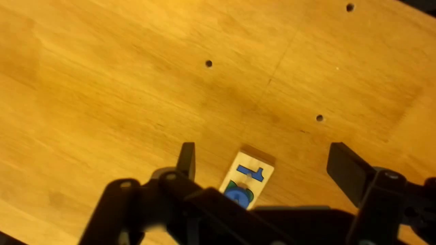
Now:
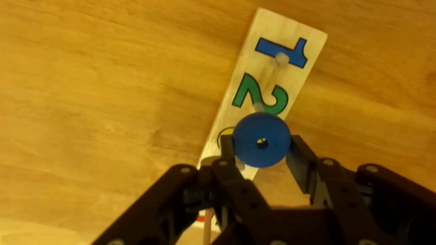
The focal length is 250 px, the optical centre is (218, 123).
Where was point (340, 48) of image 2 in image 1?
[282, 175]
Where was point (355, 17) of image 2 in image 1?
[289, 162]
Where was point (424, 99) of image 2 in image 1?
hidden
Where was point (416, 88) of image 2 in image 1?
hidden
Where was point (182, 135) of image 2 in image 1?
hidden
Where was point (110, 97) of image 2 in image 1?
hidden
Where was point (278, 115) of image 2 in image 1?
[246, 203]
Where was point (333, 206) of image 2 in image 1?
on the gripper
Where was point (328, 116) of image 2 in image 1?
hidden
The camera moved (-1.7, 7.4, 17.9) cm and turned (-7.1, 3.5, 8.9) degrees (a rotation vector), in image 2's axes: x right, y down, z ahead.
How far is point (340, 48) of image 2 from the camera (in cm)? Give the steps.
In image 1: (282, 175)
Lens distortion: small
With the camera's turn undone = (282, 175) rotated by (7.1, -3.5, -8.9) degrees = (270, 134)
Shift in y = 134 − 48 = 86 px
Pixels from centre = 134 − 123 = 11 px
Depth = (focal length × move down − pixels from centre × move ahead) / shift = (250 × 7.4 − 11 × 17.9) / 86 = (1850 − 196.9) / 86 = 1653.1 / 86 = 19.2 cm
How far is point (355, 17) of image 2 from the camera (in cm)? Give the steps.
In image 1: (289, 162)
Lens distortion: small
With the camera's turn undone = (289, 162) rotated by (7.1, -3.5, -8.9) degrees = (275, 121)
Shift in y = 121 − 17 = 104 px
Pixels from centre = 121 − 123 = -2 px
Depth = (focal length × move down − pixels from centre × move ahead) / shift = (250 × 7.4 − (-2) × 17.9) / 104 = (1850 − (-35.8)) / 104 = 1885.8 / 104 = 18.1 cm
